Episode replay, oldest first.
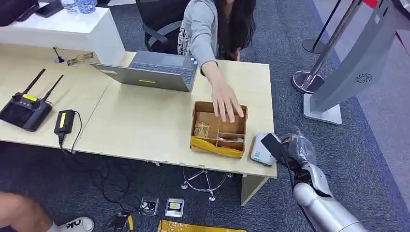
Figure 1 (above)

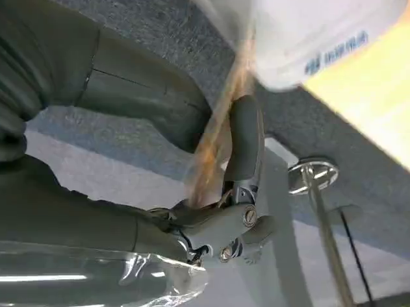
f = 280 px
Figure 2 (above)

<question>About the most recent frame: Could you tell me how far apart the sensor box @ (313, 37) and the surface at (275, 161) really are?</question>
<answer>~4.2ft</answer>
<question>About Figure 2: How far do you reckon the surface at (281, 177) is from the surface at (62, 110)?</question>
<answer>~3.3ft</answer>
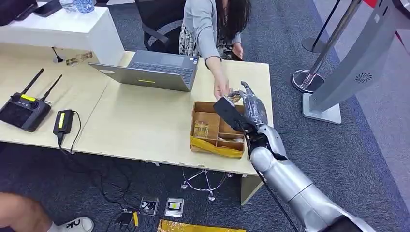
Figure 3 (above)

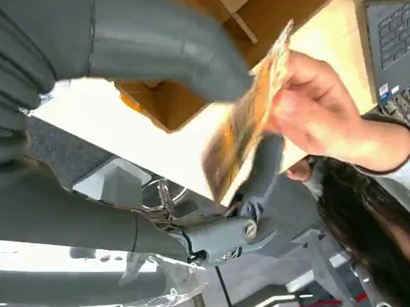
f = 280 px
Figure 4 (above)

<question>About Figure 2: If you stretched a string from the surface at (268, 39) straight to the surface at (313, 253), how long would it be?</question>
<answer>~9.2ft</answer>
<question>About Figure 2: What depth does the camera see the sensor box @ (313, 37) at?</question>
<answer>~0.5ft</answer>
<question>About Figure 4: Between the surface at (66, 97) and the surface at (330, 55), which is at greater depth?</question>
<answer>The surface at (330, 55)</answer>
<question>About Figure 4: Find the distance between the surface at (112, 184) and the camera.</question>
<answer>~4.7ft</answer>
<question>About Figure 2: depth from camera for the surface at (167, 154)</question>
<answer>~4.8ft</answer>
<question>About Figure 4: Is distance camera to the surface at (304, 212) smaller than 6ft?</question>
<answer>No</answer>
